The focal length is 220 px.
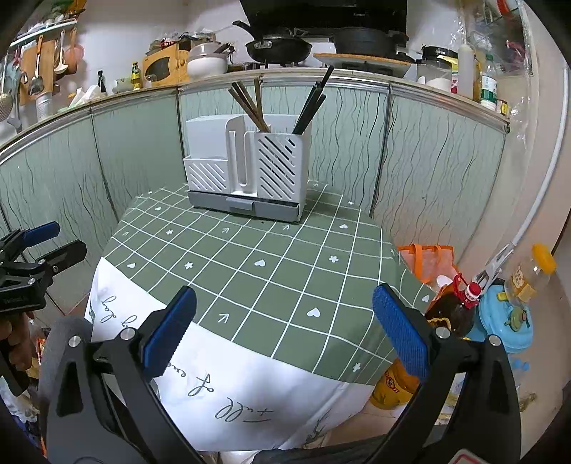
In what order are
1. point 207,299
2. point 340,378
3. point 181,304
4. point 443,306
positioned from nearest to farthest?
point 181,304 < point 340,378 < point 207,299 < point 443,306

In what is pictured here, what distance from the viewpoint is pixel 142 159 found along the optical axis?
770 mm

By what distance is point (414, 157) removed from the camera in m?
0.58

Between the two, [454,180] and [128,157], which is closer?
[454,180]

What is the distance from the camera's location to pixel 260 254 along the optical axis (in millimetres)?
332

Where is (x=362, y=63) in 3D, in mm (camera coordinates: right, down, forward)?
(330, -684, 677)

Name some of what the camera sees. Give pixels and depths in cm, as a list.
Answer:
- green grid-patterned tablecloth (250,257): 32.6 cm

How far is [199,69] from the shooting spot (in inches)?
27.50

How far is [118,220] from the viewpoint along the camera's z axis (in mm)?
729

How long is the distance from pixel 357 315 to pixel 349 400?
144mm

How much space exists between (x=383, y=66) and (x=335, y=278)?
90.4cm

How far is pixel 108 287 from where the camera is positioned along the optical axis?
0.25 m

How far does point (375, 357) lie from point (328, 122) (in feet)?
2.20

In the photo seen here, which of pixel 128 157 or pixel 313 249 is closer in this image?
pixel 313 249

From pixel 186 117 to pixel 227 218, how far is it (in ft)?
2.49

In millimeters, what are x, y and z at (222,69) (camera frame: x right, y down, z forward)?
(-265, -692, 745)

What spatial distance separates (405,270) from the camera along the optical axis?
30.5cm

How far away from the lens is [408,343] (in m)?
0.07
